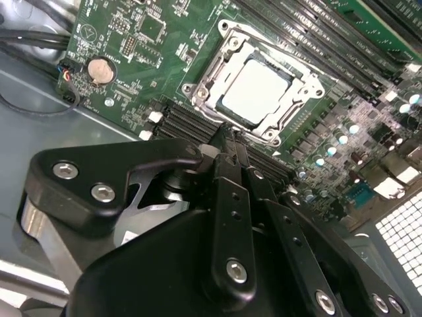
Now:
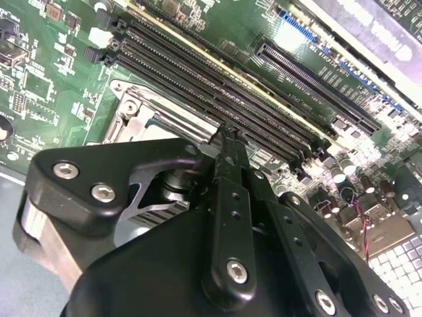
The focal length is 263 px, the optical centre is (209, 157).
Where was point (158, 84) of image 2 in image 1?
[262, 20]
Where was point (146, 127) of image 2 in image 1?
[244, 63]
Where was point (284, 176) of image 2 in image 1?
[353, 112]
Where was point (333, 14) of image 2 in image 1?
out of view
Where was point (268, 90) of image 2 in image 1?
[352, 25]
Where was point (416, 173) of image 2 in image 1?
out of view
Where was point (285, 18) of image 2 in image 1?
out of view
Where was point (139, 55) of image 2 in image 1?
out of view
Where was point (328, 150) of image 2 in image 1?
[400, 77]
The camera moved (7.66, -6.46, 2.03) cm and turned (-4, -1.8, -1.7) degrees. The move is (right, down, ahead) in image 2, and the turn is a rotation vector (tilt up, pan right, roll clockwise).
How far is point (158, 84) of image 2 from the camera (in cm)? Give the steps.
In image 1: (262, 20)
Lens distortion: small
Corrected for the turn = (262, 20) rotated by (4, 1.8, 1.7) degrees = (278, -4)
Parallax in x = 278 - 158 = 120 px
Pixels from centre = 278 - 209 = 69 px
Depth = (focal length · move right - pixels from centre · move ahead) / parallax = (263 · 7.66 - 69 · 2.03) / 120 = (2014.58 - 140.07) / 120 = 1874.51 / 120 = 15.6 cm
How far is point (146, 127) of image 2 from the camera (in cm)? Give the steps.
In image 1: (244, 63)
Lens distortion: small
Corrected for the turn = (244, 63) rotated by (4, 1.8, 1.7) degrees = (257, 42)
Parallax in x = 257 - 146 = 111 px
Pixels from centre = 257 - 209 = 48 px
Depth = (focal length · move right - pixels from centre · move ahead) / parallax = (263 · 7.66 - 48 · 2.03) / 111 = (2014.58 - 97.44) / 111 = 1917.14 / 111 = 17.3 cm
